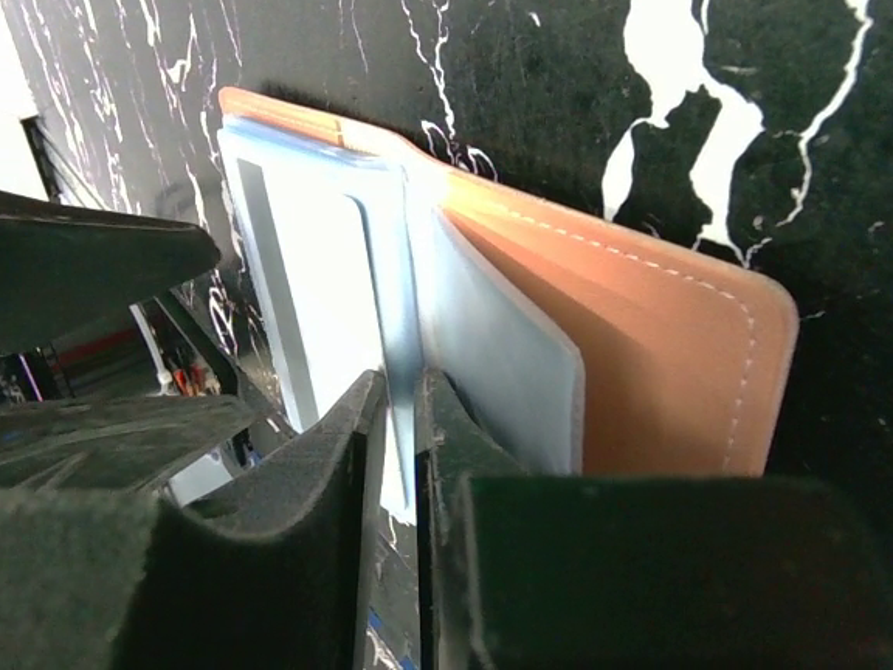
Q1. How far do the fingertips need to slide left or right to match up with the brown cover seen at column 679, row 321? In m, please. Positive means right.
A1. 0.039

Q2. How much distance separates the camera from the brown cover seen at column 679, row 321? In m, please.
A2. 0.085

